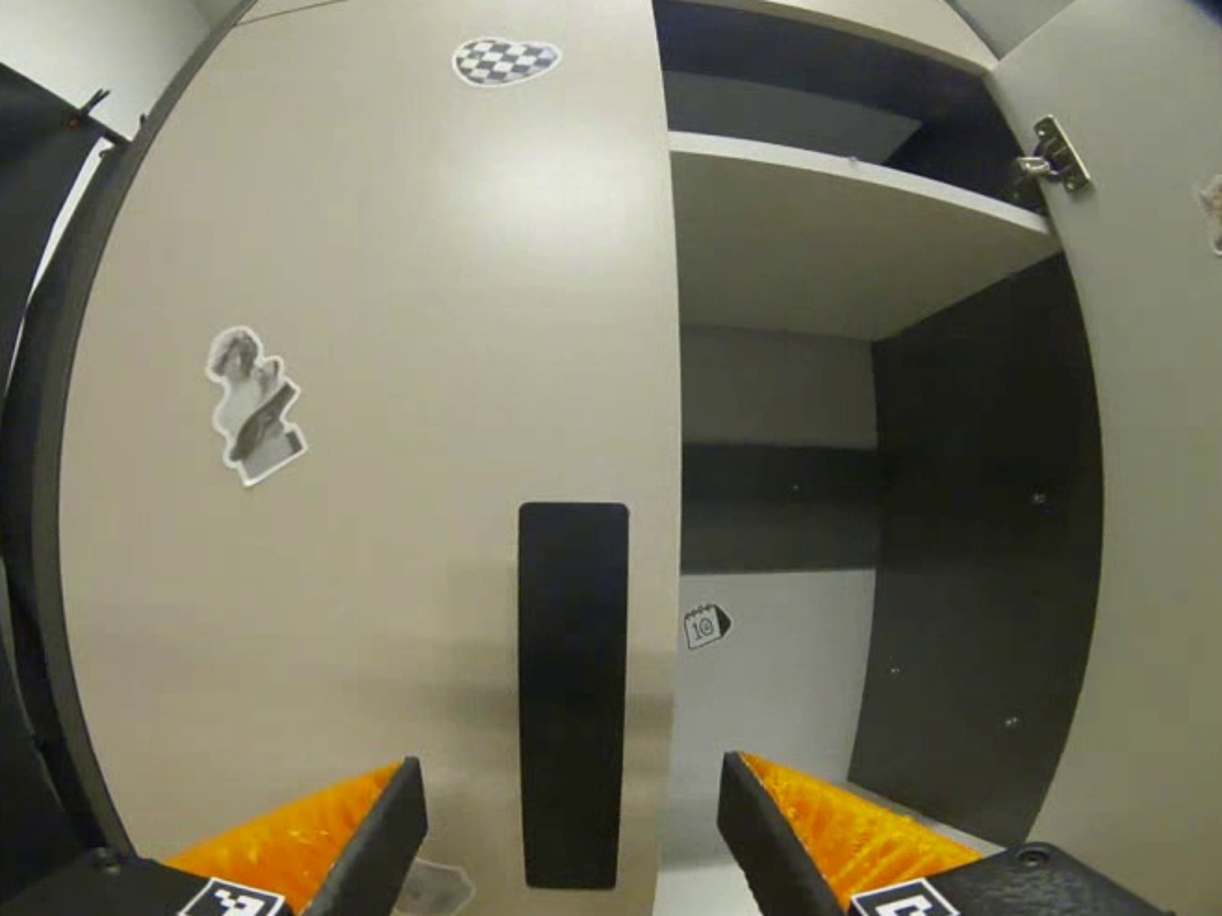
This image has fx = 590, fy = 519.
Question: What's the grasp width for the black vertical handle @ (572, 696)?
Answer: 2.9 cm

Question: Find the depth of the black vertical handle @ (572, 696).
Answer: 15.5 cm

